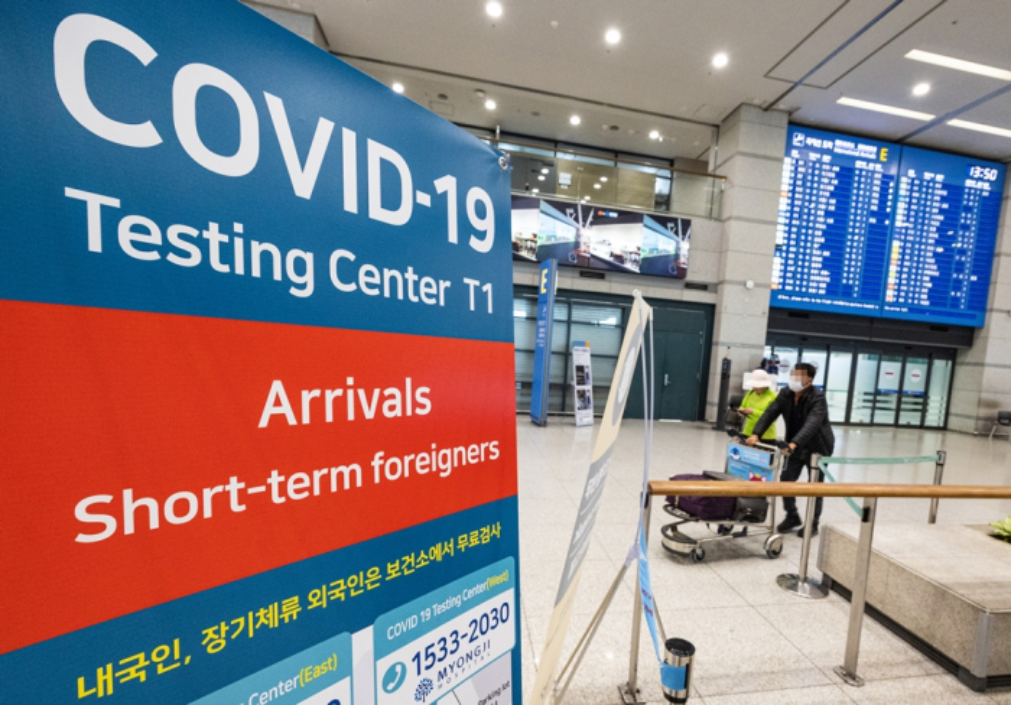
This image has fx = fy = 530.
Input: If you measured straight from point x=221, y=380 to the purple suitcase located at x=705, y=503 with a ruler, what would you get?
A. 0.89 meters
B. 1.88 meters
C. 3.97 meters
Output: C
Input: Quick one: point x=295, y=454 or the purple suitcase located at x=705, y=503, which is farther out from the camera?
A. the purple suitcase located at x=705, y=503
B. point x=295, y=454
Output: A
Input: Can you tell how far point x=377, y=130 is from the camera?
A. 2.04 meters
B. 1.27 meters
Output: A
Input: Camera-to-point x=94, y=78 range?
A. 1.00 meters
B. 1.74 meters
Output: B
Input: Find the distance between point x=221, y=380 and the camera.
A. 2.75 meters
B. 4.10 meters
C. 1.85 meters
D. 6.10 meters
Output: C
